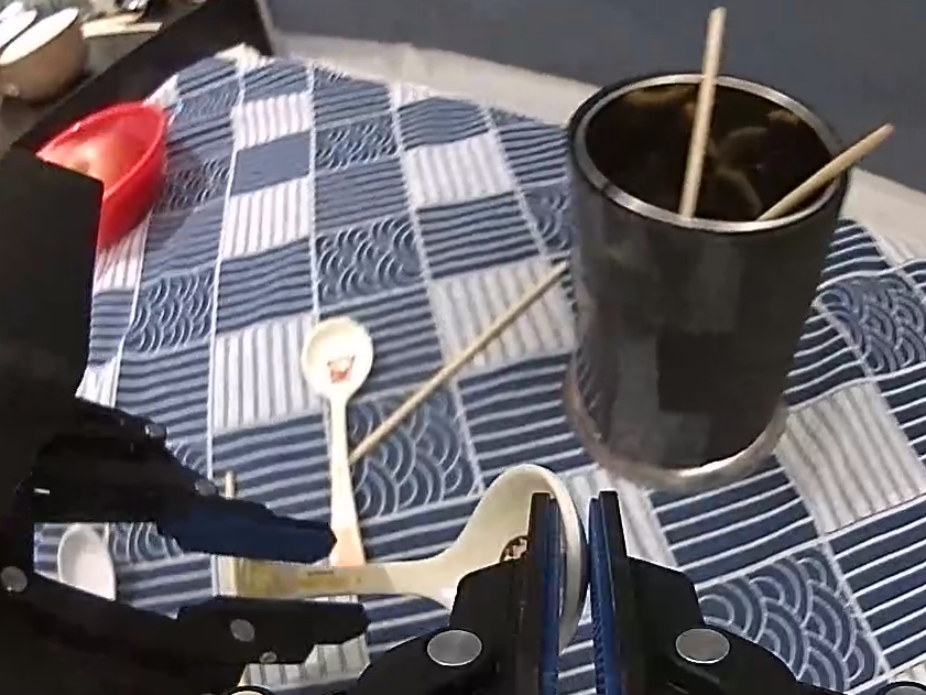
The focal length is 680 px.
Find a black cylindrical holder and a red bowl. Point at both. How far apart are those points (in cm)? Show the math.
Black cylindrical holder: pixel (692, 313), depth ≈ 23.2 cm
Red bowl: pixel (122, 143), depth ≈ 44.0 cm
Difference across the image ≈ 41.9 cm
Depth difference = 44.0 - 23.2 = 20.8 cm
Distance = √(difference across the image² + depth difference²) = √(41.9² + 20.8²) = 46.8 cm
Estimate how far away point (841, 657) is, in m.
0.263
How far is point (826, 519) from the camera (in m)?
0.305
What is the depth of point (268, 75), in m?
0.601
